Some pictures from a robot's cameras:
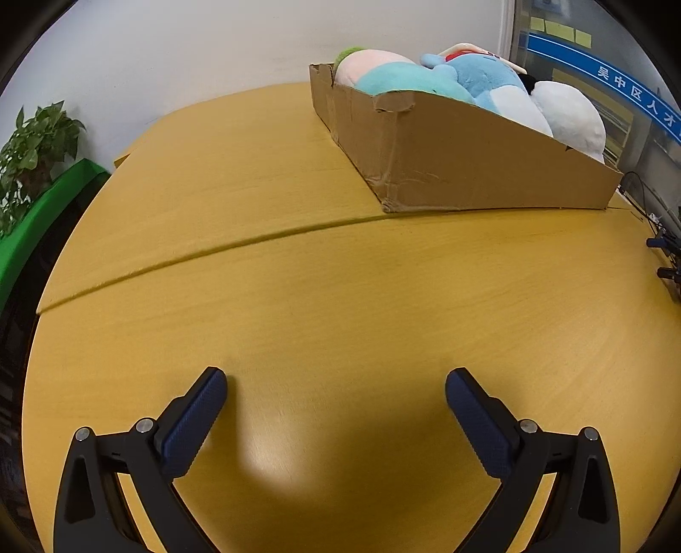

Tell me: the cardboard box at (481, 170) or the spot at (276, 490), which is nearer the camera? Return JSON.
{"value": "spot at (276, 490)"}

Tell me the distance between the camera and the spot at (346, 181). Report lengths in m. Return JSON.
{"value_m": 0.206}

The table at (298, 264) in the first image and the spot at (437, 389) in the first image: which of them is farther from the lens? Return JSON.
{"value": "table at (298, 264) in the first image"}

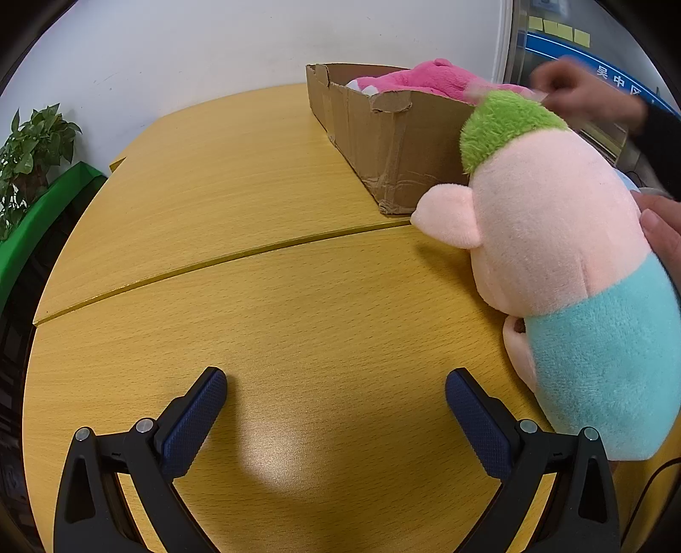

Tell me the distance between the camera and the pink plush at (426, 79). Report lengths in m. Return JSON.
{"value_m": 0.257}

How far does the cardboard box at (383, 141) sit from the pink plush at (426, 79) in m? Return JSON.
{"value_m": 0.260}

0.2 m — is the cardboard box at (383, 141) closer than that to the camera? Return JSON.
{"value": true}

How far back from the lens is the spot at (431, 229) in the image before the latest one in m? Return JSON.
{"value_m": 0.173}

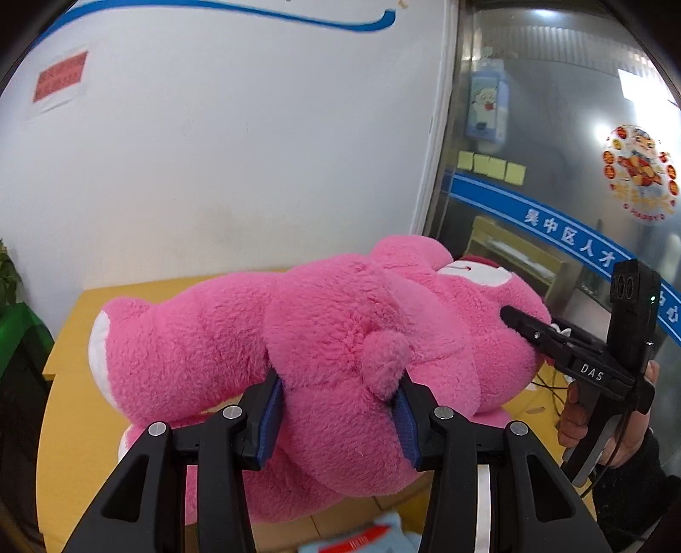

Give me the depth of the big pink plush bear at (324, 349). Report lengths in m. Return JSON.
{"value_m": 0.104}

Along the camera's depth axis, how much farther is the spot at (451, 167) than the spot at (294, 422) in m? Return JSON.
{"value_m": 0.833}

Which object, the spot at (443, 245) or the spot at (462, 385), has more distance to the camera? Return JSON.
{"value": "spot at (443, 245)"}

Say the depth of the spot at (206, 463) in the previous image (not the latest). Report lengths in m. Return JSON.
{"value_m": 0.087}

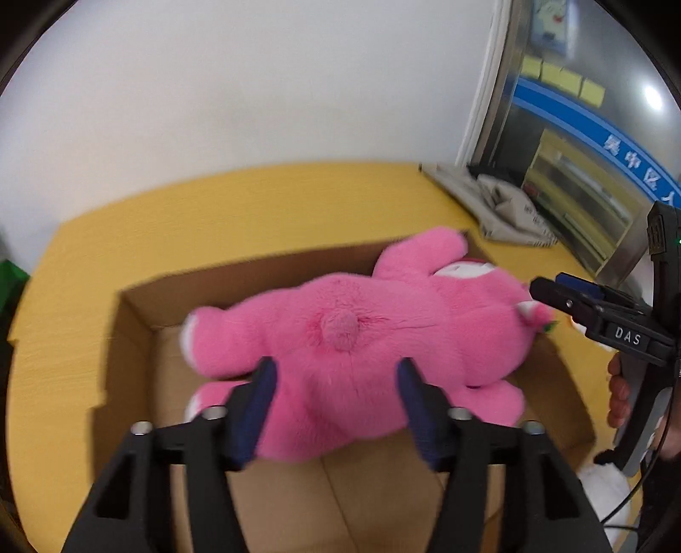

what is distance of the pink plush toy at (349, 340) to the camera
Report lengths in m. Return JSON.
{"value_m": 0.160}

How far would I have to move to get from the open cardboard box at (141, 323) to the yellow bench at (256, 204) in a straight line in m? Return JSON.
{"value_m": 0.309}

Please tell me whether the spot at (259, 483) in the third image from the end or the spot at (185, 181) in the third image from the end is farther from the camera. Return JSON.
{"value": "spot at (185, 181) in the third image from the end"}

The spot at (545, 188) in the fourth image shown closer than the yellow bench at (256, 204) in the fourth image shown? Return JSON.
{"value": false}

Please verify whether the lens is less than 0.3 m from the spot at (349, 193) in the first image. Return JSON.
{"value": true}

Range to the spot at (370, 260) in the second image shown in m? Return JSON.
{"value_m": 0.155}

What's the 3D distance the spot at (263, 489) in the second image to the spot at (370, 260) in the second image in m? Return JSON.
{"value_m": 0.134}

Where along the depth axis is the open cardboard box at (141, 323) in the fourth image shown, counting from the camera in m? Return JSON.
{"value_m": 0.240}

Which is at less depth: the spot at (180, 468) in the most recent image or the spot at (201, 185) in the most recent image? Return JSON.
{"value": "spot at (180, 468) in the most recent image"}

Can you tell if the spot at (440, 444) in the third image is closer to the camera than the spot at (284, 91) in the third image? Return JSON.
{"value": true}

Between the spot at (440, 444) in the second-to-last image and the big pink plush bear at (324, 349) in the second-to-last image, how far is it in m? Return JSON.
{"value_m": 0.058}

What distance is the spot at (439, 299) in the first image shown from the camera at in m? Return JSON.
{"value_m": 0.138}

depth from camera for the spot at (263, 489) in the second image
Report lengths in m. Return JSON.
{"value_m": 0.082}

